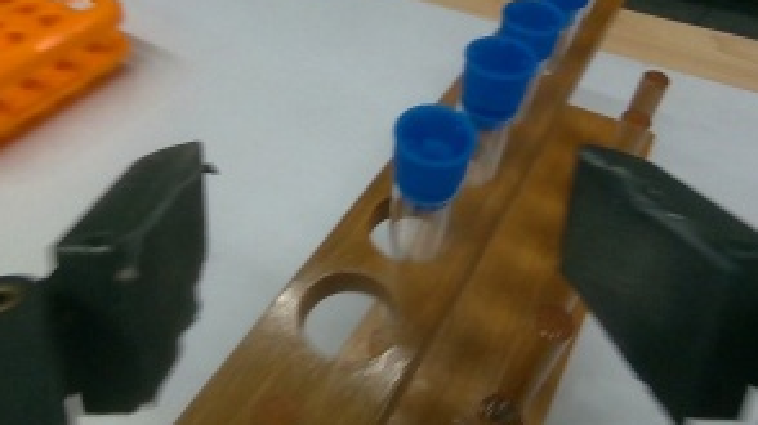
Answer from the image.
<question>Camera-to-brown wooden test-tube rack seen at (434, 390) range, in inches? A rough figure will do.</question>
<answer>about 7 inches</answer>
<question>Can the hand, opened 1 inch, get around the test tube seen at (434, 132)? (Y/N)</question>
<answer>Y</answer>
